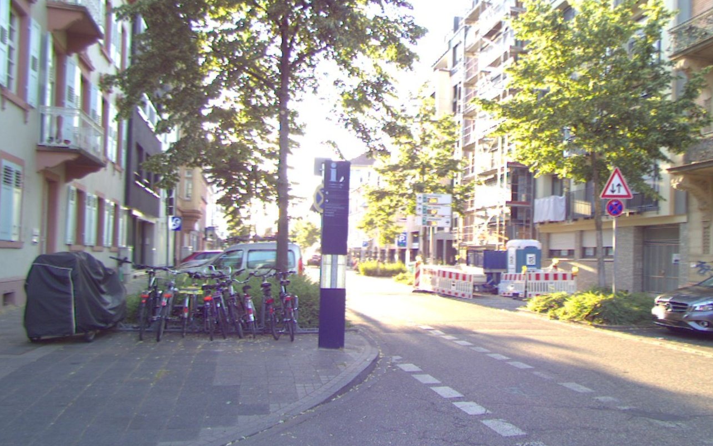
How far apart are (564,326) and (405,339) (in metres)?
4.35

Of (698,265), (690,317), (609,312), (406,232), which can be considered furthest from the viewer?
(406,232)

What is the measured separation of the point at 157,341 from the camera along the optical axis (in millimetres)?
8429

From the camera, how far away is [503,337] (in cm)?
985

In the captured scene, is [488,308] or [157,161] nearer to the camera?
[157,161]

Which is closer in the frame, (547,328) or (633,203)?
(547,328)

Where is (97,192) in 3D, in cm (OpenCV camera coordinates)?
(-899, -98, 2016)

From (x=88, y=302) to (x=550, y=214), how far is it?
22.3m

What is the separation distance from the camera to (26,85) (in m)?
13.6

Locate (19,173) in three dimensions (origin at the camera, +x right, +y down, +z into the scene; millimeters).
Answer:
(-7662, -1081, 13384)

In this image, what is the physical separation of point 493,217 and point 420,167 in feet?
18.8

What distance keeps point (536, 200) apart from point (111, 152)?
19366 millimetres

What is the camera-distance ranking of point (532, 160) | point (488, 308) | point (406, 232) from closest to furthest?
point (532, 160), point (488, 308), point (406, 232)

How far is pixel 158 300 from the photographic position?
838 cm

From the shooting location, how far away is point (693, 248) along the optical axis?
1823cm

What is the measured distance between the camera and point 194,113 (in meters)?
12.8

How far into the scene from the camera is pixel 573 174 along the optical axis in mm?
15601

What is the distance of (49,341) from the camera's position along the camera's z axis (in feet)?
26.8

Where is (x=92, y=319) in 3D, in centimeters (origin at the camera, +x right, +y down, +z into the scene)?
(-390, 138, 851)

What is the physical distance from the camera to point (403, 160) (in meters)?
29.9

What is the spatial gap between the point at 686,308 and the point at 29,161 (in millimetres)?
15249

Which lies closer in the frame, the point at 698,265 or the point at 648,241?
the point at 698,265

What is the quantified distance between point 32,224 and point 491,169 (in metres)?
24.2
